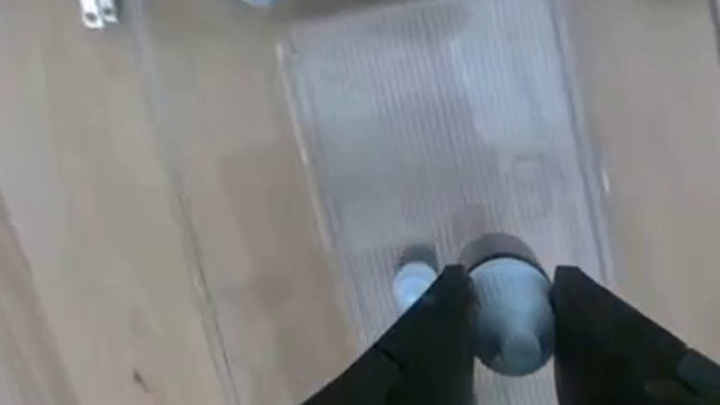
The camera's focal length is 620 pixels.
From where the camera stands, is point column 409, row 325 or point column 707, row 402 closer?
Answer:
Point column 707, row 402.
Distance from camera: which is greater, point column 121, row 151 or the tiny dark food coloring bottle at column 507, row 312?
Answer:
Point column 121, row 151.
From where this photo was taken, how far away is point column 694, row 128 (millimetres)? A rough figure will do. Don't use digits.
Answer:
Two hundred forty-eight millimetres.
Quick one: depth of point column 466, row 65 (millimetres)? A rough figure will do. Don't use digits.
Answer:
Two hundred sixty-one millimetres.
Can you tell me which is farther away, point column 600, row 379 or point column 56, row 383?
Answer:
Point column 56, row 383.
